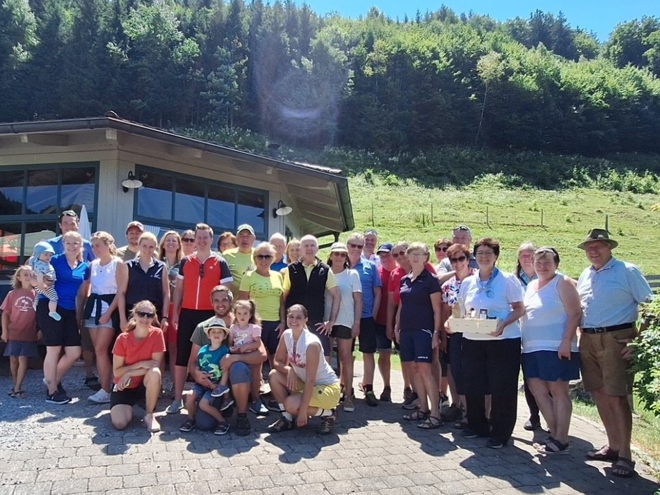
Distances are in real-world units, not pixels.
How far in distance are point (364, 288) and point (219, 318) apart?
169 centimetres

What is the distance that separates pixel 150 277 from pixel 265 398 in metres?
1.68

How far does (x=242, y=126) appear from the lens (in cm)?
5867

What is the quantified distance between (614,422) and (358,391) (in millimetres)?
2804

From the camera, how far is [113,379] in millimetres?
4569

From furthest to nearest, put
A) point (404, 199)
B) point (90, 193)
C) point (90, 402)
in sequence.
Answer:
point (404, 199) → point (90, 193) → point (90, 402)

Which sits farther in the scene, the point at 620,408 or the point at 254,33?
the point at 254,33

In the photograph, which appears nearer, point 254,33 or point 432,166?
point 432,166

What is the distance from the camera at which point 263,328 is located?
5032 millimetres

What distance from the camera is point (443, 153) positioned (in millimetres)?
57558

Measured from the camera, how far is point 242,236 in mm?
5712

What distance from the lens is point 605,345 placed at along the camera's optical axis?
3935mm

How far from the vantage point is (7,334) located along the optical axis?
533cm

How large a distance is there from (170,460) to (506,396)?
2634mm

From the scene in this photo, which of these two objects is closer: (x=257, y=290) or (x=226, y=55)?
(x=257, y=290)

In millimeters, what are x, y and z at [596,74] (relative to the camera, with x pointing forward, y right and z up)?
(73845, 37564, 24465)

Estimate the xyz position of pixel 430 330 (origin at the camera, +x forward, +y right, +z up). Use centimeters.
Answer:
(478, 92, -76)

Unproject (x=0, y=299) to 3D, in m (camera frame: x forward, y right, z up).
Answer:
(7.67, -4.77, -0.76)

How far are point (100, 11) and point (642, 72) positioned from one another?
7557 cm

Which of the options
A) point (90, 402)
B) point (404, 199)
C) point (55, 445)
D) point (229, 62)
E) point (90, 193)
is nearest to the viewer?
point (55, 445)

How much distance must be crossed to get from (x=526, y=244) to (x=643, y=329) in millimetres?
1570

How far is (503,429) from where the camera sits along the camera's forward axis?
4.30m

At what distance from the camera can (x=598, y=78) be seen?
7147 centimetres
